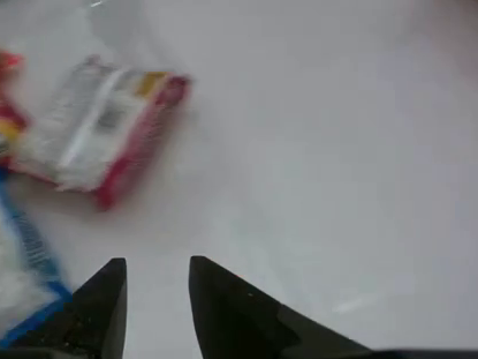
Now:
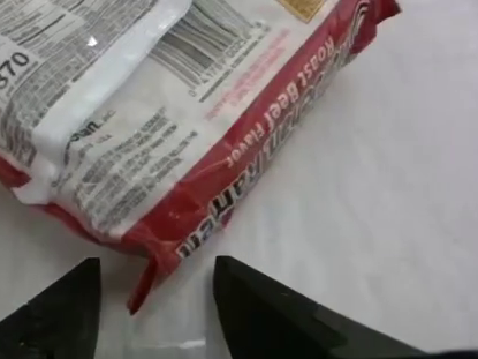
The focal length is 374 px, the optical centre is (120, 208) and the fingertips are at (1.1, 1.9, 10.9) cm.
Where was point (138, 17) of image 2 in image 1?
[84, 118]
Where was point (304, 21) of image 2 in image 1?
[145, 100]
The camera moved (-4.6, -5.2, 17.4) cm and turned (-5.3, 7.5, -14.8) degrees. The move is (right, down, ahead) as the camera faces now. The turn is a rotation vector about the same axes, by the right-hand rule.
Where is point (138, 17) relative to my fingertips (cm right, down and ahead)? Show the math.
In image 1: (84, 118)
Lens distortion: small
With the camera's turn undone = (84, 118) rotated by (5.3, -7.5, 14.8) degrees = (63, 66)
Shift in x = 63 - 138 = -75 px
Pixels from centre = 63 - 120 = -57 px
Depth = (focal length × move right - pixels from centre × move ahead) / shift = (374 × (-4.6) - (-57) × 17.4) / (-75) = (-1720.4 - (-991.8)) / (-75) = -728.6 / (-75) = 9.7 cm
Right of the camera = (x - centre x) × depth / focal length = (138 - 120) × 9.7 / 374 = 0.5 cm
Down from the camera = (y - centre y) × depth / focal length = (17 - 208) × 9.7 / 374 = -5.0 cm
Offset = (right, down, depth) - fingertips = (0.5, -5.0, 9.7) - (1.1, 1.9, 10.9) = (-0.6, -6.9, -1.2) cm
If I closed now, would that point be between the fingertips? no
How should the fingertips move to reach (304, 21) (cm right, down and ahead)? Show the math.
In image 1: (145, 100)
Lens distortion: small
With the camera's turn undone = (145, 100) rotated by (5.3, -7.5, 14.8) degrees = (129, 66)
Shift in x = 129 - 304 = -175 px
Pixels from centre = 129 - 120 = 9 px
Depth = (focal length × move right - pixels from centre × move ahead) / shift = (374 × (-4.6) - 9 × 17.4) / (-175) = (-1720.4 - 156.6) / (-175) = -1877 / (-175) = 10.7 cm
Right of the camera = (x - centre x) × depth / focal length = (304 - 120) × 10.7 / 374 = 5.3 cm
Down from the camera = (y - centre y) × depth / focal length = (21 - 208) × 10.7 / 374 = -5.3 cm
Offset = (right, down, depth) - fingertips = (5.3, -5.3, 10.7) - (1.1, 1.9, 10.9) = (4.2, -7.2, -0.2) cm
If I closed now, would that point be between the fingertips? no
